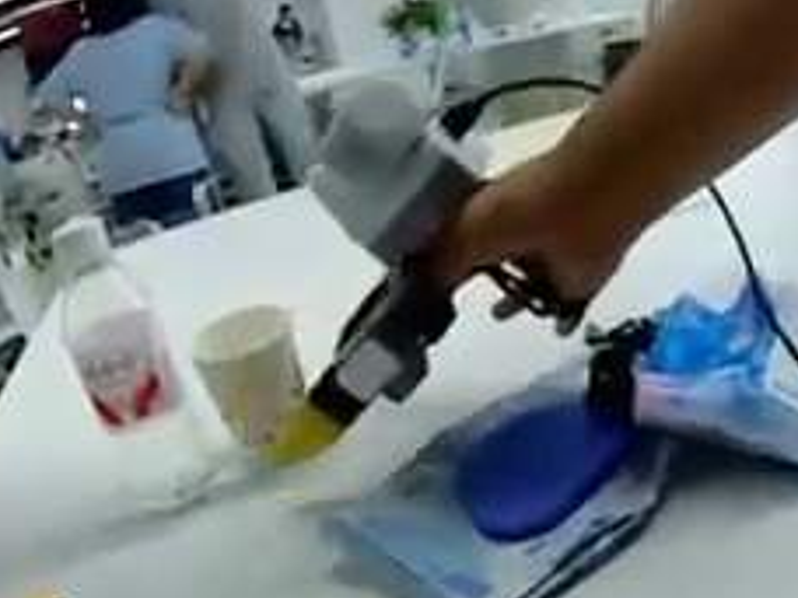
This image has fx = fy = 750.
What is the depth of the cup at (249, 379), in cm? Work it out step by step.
Actual size ≈ 5.6 cm
Edge pixels: (212, 398), (296, 356)
Size in the image = √((296 - 212)² + (398 - 356)²) = 94 px
Distance from the camera = focal length · actual size / size in the image = 750 · 5.6 / 94 = 44.7 cm
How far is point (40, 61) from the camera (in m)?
2.839
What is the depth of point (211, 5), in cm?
253.7
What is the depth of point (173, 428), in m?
0.409
